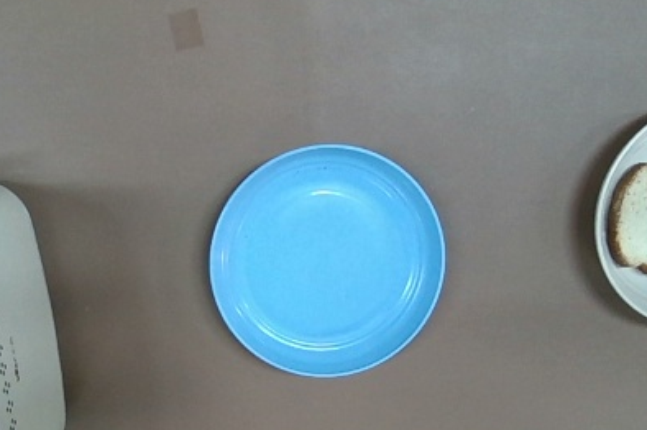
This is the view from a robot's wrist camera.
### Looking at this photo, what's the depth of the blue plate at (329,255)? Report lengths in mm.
550 mm

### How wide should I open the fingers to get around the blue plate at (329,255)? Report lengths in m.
0.20 m

